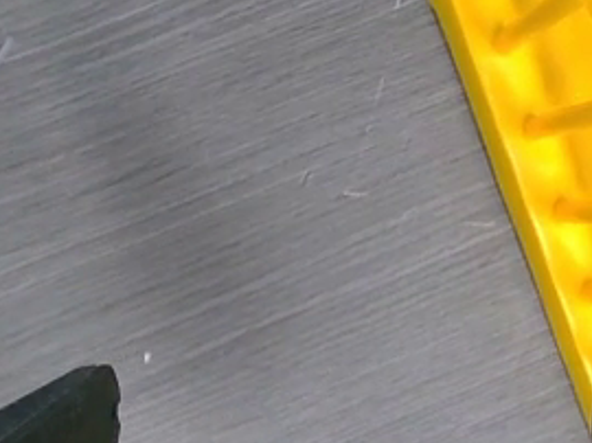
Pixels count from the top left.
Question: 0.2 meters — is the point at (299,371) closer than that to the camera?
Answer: no

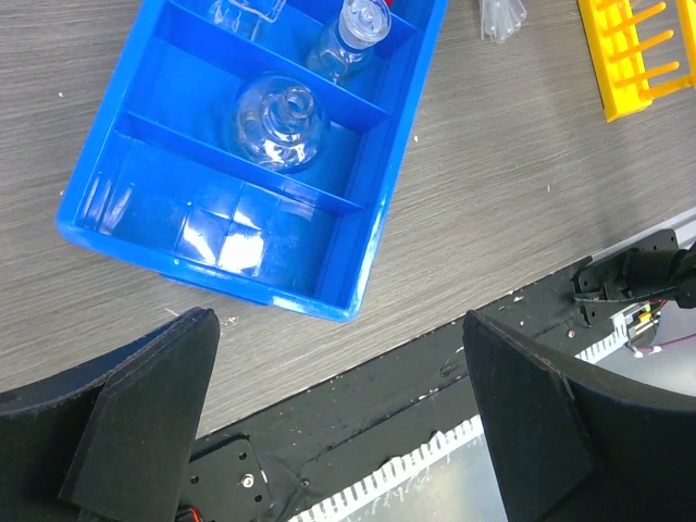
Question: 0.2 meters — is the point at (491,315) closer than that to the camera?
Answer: no

